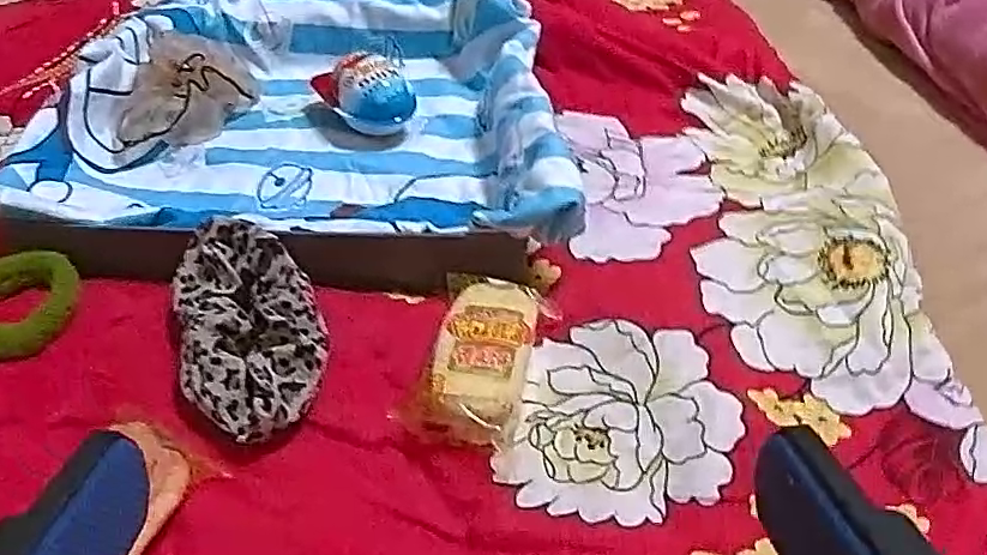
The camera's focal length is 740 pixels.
How wide is the yellow snack packet where the fingers would close on it? Tell me briefly. Answer: 0.040 meters, roughly.
How far is the yellow snack packet seen at (x=474, y=362) away from the leopard-print scrunchie seen at (x=246, y=331)? Tell me briefly. Answer: approx 0.100 meters
